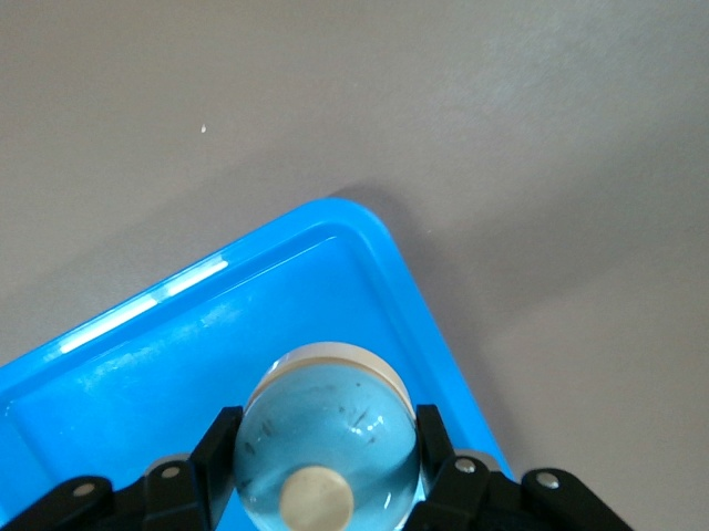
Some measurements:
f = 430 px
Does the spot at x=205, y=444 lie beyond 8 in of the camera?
No
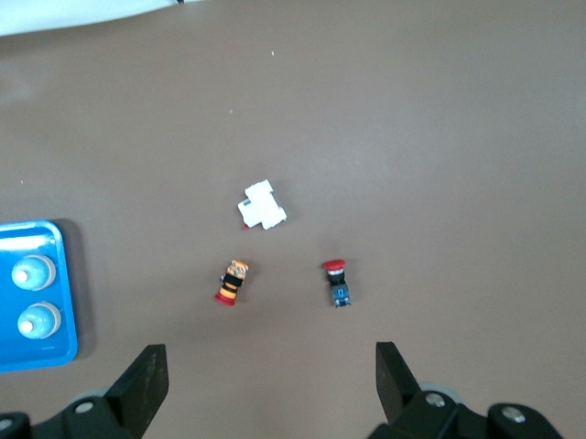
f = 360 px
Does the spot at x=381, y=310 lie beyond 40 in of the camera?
No
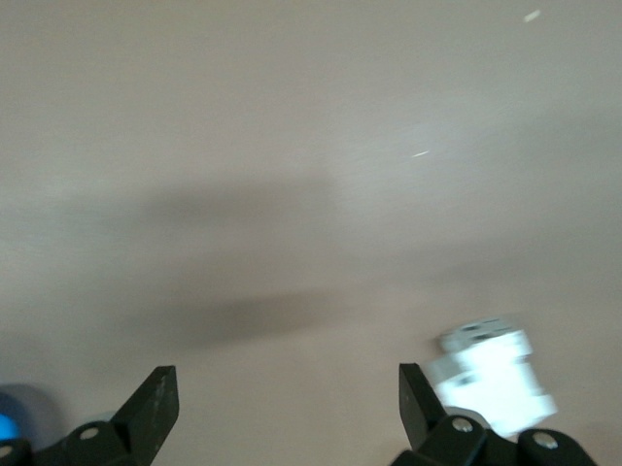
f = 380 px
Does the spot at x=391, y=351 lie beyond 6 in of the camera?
Yes
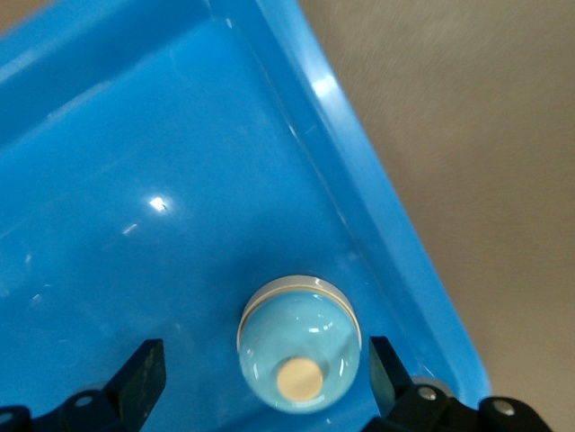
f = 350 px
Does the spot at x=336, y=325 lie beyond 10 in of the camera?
No
